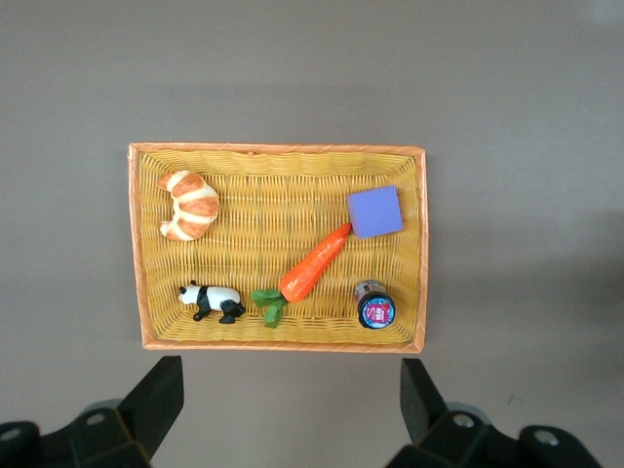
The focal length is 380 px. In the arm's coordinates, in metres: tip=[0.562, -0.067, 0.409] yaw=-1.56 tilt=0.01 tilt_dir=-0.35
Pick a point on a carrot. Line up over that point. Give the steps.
Carrot: pixel (299, 280)
Going straight down, the gripper lands at: (307, 262)
Error right in the image ≈ -0.011 m
Error up in the image ≈ -0.025 m
Image right, in the arm's axes = (cos(yaw), sin(yaw)) = (cos(-1.56), sin(-1.56)) = (0.011, -1.000)
Image up, in the arm's axes = (-sin(yaw), cos(yaw)) = (1.000, 0.011)
Move = error right × image right + error up × image up = -0.011 × (0.011, -1.000) + (-0.025) × (1.000, 0.011) = (-0.025, 0.011) m
New position = tip + move = (0.562, -0.067) + (-0.025, 0.011) = (0.537, -0.056) m
Distance to move = √((-0.025)² + 0.011²) = 0.027 m
Lined up already (within 0.02 m)? 0.027 ≥ 0.02, so no
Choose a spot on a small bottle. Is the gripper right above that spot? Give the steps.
Small bottle: pixel (375, 306)
Going straight down, the gripper lands at: (307, 262)
Error right in the image ≈ 0.088 m
Error up in the image ≈ -0.053 m
Image right, in the arm's axes = (cos(yaw), sin(yaw)) = (cos(-1.56), sin(-1.56)) = (0.011, -1.000)
Image up, in the arm's axes = (-sin(yaw), cos(yaw)) = (1.000, 0.011)
Move = error right × image right + error up × image up = 0.088 × (0.011, -1.000) + (-0.053) × (1.000, 0.011) = (-0.052, -0.089) m
New position = tip + move = (0.562, -0.067) + (-0.052, -0.089) = (0.510, -0.156) m
Distance to move = √((-0.052)² + (-0.089)²) = 0.103 m
Lined up (within 0.02 m)? 0.103 ≥ 0.02, so no
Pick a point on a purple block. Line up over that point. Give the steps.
Purple block: pixel (373, 209)
Going straight down, the gripper lands at: (307, 262)
Error right in the image ≈ 0.091 m
Error up in the image ≈ 0.073 m
Image right, in the arm's axes = (cos(yaw), sin(yaw)) = (cos(-1.56), sin(-1.56)) = (0.011, -1.000)
Image up, in the arm's axes = (-sin(yaw), cos(yaw)) = (1.000, 0.011)
Move = error right × image right + error up × image up = 0.091 × (0.011, -1.000) + 0.073 × (1.000, 0.011) = (0.074, -0.090) m
New position = tip + move = (0.562, -0.067) + (0.074, -0.090) = (0.636, -0.157) m
Distance to move = √(0.074² + (-0.090)²) = 0.117 m
Lined up already (within 0.02 m)? 0.117 ≥ 0.02, so no
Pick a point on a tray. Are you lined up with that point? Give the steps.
Tray: pixel (283, 192)
Going straight down, the gripper lands at: (307, 262)
Error right in the image ≈ -0.034 m
Error up in the image ≈ 0.100 m
Image right, in the arm's axes = (cos(yaw), sin(yaw)) = (cos(-1.56), sin(-1.56)) = (0.011, -1.000)
Image up, in the arm's axes = (-sin(yaw), cos(yaw)) = (1.000, 0.011)
Move = error right × image right + error up × image up = -0.034 × (0.011, -1.000) + 0.100 × (1.000, 0.011) = (0.100, 0.035) m
New position = tip + move = (0.562, -0.067) + (0.100, 0.035) = (0.662, -0.032) m
Distance to move = √(0.100² + 0.035²) = 0.106 m
Lined up (within 0.02 m)? 0.106 ≥ 0.02, so no
